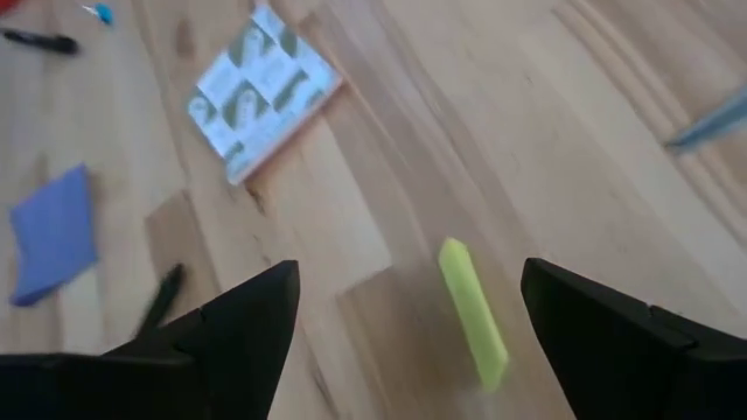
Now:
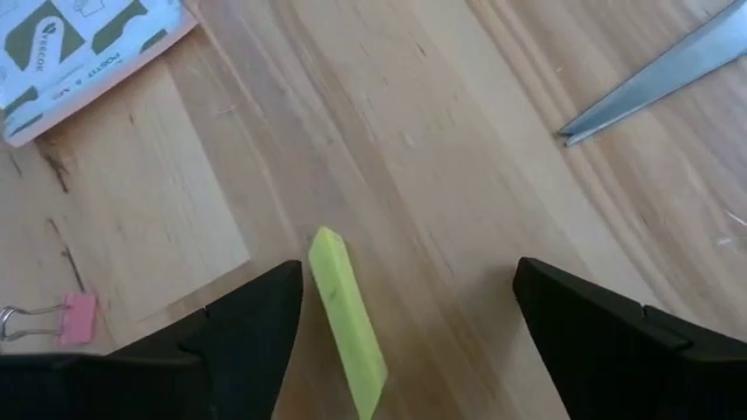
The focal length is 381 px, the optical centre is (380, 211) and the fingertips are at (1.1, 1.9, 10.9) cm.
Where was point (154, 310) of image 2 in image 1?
[326, 302]
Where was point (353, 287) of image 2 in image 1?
[476, 286]
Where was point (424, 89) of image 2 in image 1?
[531, 112]
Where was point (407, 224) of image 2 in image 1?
[522, 233]
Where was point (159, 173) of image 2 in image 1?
[323, 197]
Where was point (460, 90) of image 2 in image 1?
[565, 109]
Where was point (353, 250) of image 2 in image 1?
[475, 256]
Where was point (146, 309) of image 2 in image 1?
[321, 301]
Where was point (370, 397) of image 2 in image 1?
[494, 373]
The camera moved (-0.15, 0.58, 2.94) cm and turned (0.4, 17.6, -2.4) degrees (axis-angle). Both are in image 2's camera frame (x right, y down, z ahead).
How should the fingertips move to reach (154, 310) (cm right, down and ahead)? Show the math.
In image 1: (326, 302)
Lens distortion: small, but the parallax is too slight for a reliable depth
Depth ~ 12.1 cm
Right of the camera = (x - centre x) * depth / focal length = (154 - 380) * 12.1 / 381 = -7.2 cm
Down from the camera = (y - centre y) * depth / focal length = (310 - 211) * 12.1 / 381 = 3.1 cm
Offset = (right, down, depth) - fingertips = (-7.2, 3.1, 12.1) - (1.1, 1.9, 10.9) = (-8.3, 1.2, 1.2) cm
Is that point where the fingertips would close? no
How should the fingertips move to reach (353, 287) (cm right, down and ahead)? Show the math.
In image 1: (476, 286)
Lens distortion: small
With the camera's turn undone = (476, 286) rotated by (-0.4, -17.6, 2.4) degrees = (354, 288)
Parallax in x = 354 - 353 = 1 px, too small to triangulate
Depth ~ 11.4 cm
Right of the camera = (x - centre x) * depth / focal length = (353 - 380) * 11.4 / 381 = -0.8 cm
Down from the camera = (y - centre y) * depth / focal length = (287 - 211) * 11.4 / 381 = 2.3 cm
Offset = (right, down, depth) - fingertips = (-0.8, 2.3, 11.4) - (1.1, 1.9, 10.9) = (-1.9, 0.4, 0.5) cm
Is that point where the fingertips would close? yes
